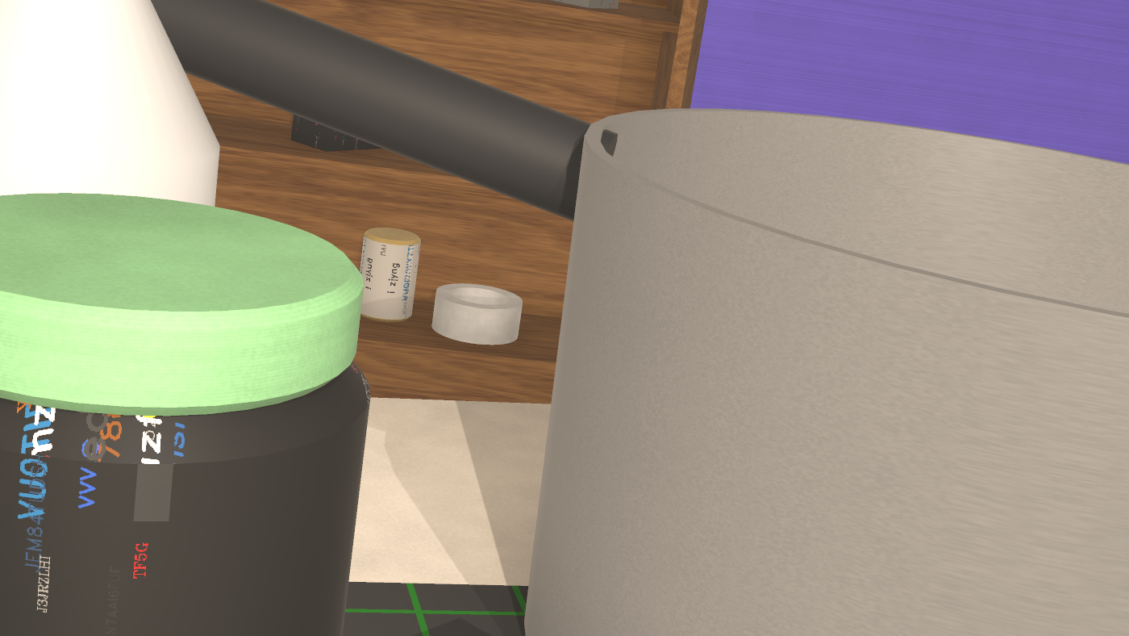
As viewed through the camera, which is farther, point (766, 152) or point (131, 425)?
point (766, 152)

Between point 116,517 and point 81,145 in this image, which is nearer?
point 116,517

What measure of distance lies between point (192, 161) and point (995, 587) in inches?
6.32

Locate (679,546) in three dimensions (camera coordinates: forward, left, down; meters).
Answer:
(0.288, -0.021, 0.042)

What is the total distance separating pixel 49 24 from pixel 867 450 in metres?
0.160

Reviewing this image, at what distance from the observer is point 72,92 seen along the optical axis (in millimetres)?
273

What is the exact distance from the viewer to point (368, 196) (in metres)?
2.108

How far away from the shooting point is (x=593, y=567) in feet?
1.021

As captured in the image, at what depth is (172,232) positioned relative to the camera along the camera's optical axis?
249mm

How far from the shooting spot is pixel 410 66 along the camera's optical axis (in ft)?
1.146

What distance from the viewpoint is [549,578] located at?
334 millimetres

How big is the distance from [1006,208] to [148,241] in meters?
0.267

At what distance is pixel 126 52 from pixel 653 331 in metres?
0.108

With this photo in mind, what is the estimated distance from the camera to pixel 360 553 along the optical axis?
0.388 m

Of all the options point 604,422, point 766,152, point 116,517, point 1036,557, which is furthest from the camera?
point 766,152

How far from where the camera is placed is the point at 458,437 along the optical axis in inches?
18.75

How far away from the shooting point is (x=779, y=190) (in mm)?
423

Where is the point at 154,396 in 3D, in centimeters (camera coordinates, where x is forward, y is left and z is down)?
(21.0, 5.5, 1.1)

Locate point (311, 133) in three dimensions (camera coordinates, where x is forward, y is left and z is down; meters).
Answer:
(1.941, 0.315, -0.229)

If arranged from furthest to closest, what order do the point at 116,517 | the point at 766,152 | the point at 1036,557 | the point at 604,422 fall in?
the point at 766,152
the point at 604,422
the point at 1036,557
the point at 116,517

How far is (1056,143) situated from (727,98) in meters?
0.574

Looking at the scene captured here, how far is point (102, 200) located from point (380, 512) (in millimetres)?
170
